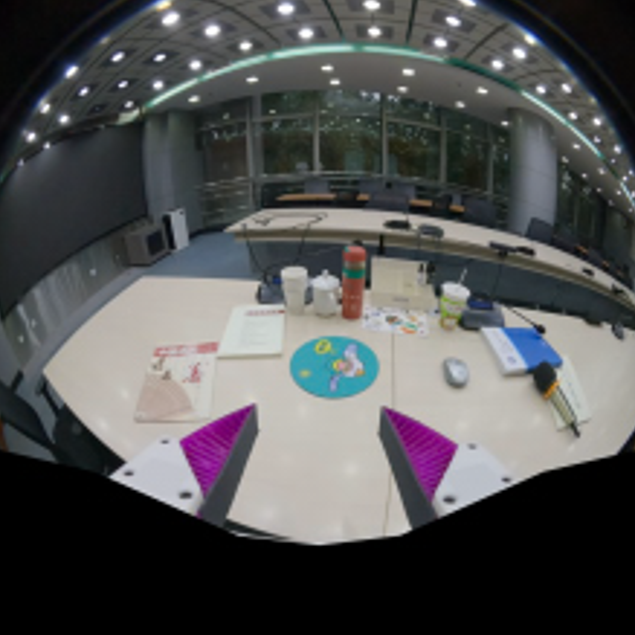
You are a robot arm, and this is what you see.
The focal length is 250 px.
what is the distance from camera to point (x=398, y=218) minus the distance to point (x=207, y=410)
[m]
1.60
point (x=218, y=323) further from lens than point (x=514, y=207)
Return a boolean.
false
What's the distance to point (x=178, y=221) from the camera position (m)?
3.82
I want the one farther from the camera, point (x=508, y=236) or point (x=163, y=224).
point (x=163, y=224)
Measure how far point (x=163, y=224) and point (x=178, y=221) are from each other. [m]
0.28
